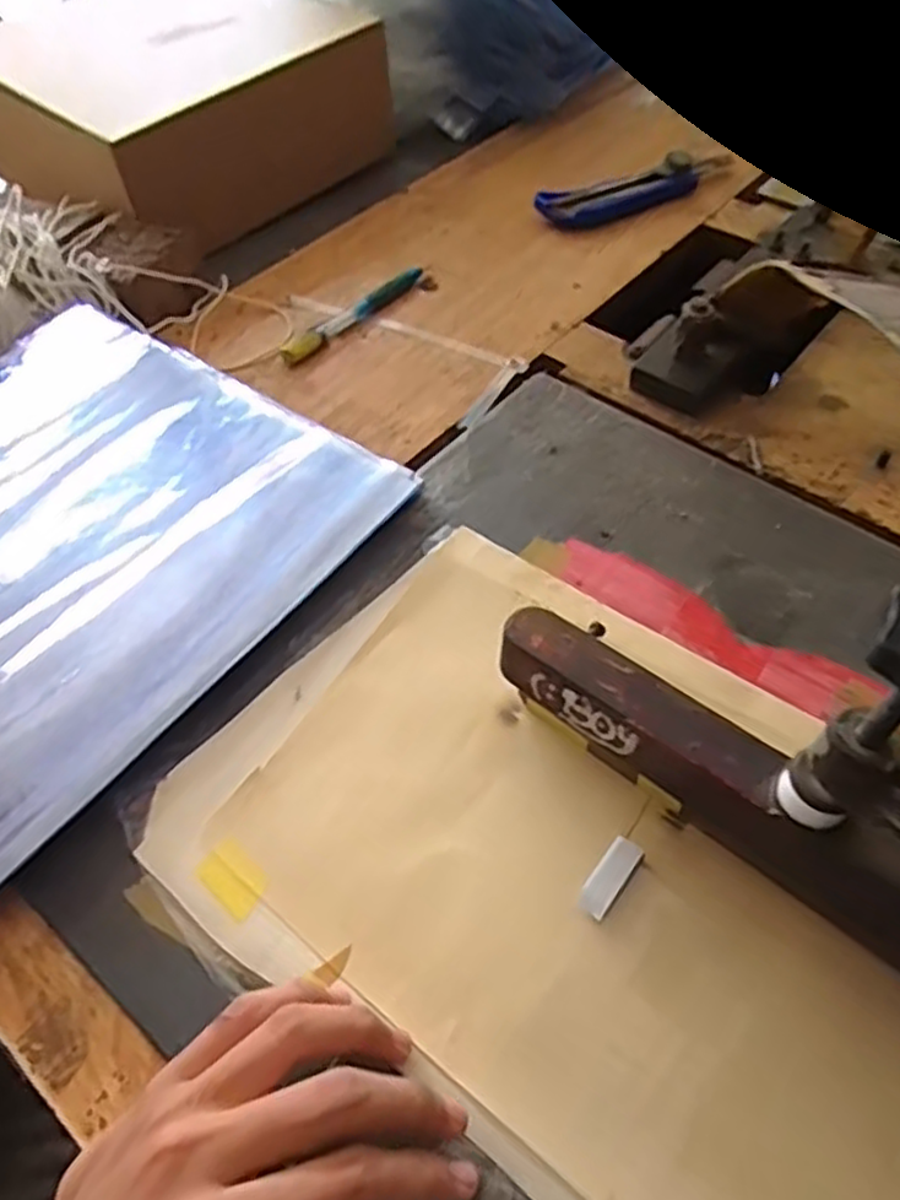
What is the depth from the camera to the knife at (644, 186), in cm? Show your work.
Edges: (538, 212), (730, 156)
Real size across the line of sight ≈ 16.0 cm
Apparent size = √((730 − 538)² + (212 − 156)²) = 200 px
Focal length ≈ 810 px
Depth = focal length × real size / apparent size = 810 × 16.0 / 200 = 64.8 cm
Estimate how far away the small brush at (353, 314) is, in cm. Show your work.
Edges: (282, 359), (423, 268)
Real size across the line of sight ≈ 11.5 cm
Apparent size = √((423 − 282)² + (359 − 268)²) = 168 px
Depth = focal length × real size / apparent size = 810 × 11.5 / 168 = 55.4 cm
